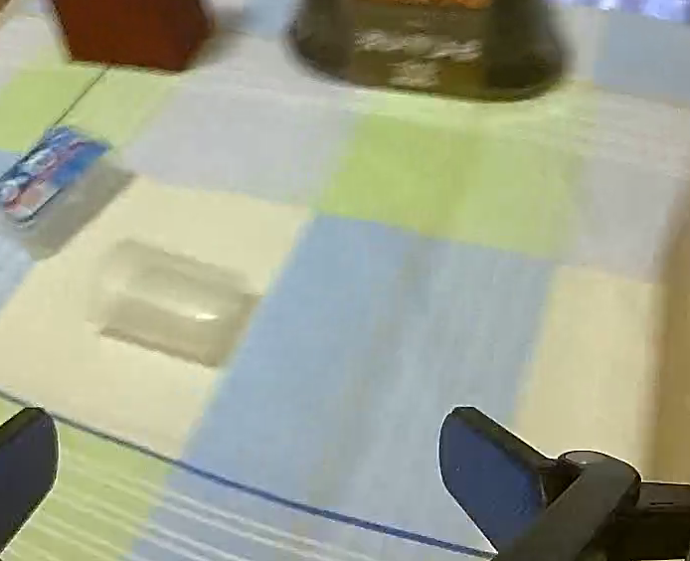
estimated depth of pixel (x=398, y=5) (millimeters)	466
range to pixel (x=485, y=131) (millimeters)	474
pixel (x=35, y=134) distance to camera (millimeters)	496
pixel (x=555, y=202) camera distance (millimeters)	433
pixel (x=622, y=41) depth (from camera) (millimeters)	539
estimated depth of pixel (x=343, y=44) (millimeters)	496
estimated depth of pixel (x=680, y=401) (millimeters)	275
